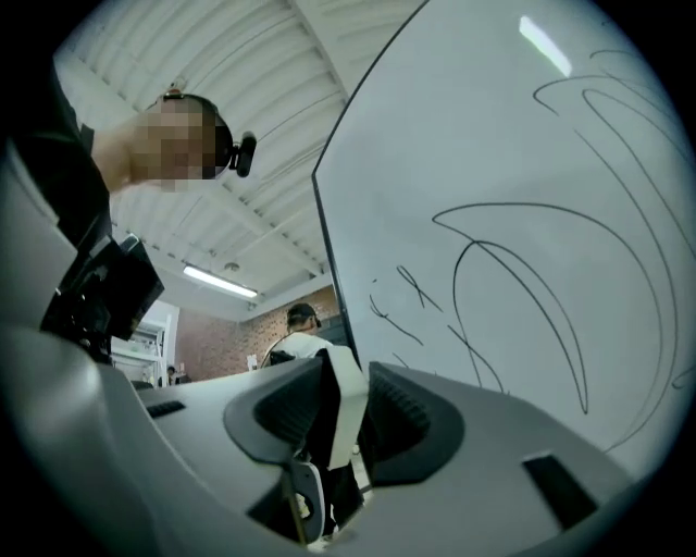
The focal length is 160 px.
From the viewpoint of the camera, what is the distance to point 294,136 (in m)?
1.185

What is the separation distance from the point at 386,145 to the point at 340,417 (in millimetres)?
299

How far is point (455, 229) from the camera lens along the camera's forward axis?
0.386 feet

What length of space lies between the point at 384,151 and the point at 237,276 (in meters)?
3.200

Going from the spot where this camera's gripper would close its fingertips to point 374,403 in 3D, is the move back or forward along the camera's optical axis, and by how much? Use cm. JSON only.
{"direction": "back", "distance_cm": 2.1}

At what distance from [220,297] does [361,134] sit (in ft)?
12.224

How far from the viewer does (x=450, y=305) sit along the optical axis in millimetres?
118

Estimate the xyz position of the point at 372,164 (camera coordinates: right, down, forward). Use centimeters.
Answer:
(4.0, -16.7, 21.5)

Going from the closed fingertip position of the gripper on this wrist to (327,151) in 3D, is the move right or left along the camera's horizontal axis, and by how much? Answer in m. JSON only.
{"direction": "left", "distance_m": 0.042}

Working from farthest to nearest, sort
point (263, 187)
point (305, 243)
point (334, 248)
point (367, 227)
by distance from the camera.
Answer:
1. point (305, 243)
2. point (263, 187)
3. point (334, 248)
4. point (367, 227)

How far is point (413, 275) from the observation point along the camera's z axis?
0.498 ft

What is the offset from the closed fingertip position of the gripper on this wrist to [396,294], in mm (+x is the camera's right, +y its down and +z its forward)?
(61, -34, 63)

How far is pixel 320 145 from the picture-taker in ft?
4.324

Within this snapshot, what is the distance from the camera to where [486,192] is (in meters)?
0.093

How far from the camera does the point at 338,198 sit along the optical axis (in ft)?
0.980

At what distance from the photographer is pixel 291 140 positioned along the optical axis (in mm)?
1215

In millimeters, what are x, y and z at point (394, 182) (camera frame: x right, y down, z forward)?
(59, -114, 178)

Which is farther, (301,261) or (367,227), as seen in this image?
(301,261)

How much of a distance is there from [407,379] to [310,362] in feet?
0.192

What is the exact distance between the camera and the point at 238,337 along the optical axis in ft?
10.671

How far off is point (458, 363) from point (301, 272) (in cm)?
317.2

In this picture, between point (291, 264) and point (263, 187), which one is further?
point (291, 264)

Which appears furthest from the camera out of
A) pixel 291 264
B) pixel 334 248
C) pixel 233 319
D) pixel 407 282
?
pixel 233 319

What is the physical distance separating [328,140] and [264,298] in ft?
11.670

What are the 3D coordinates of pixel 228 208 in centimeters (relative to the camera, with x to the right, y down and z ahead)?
(-121.4, -70.9, 141.6)

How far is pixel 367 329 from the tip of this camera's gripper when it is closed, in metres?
0.106

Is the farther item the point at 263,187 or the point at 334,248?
the point at 263,187
